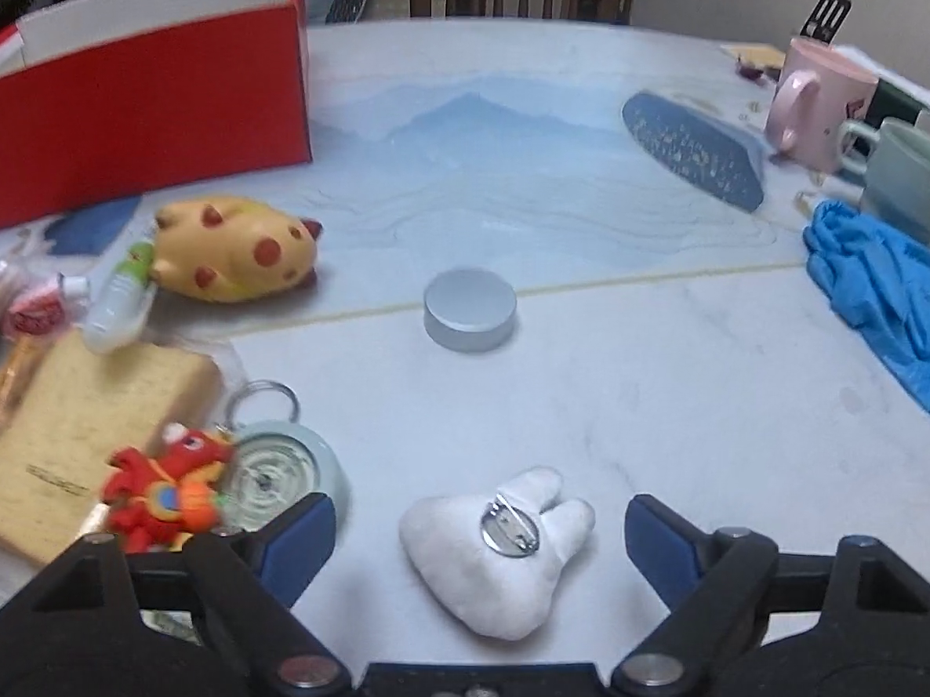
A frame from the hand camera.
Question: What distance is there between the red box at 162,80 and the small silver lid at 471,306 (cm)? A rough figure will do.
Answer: Approximately 22 cm.

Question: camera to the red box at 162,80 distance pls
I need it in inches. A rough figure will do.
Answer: The red box at 162,80 sits about 10 in away.

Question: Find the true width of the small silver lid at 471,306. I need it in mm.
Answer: 38 mm wide.

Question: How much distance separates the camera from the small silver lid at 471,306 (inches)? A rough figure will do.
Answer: Maybe 10 in.

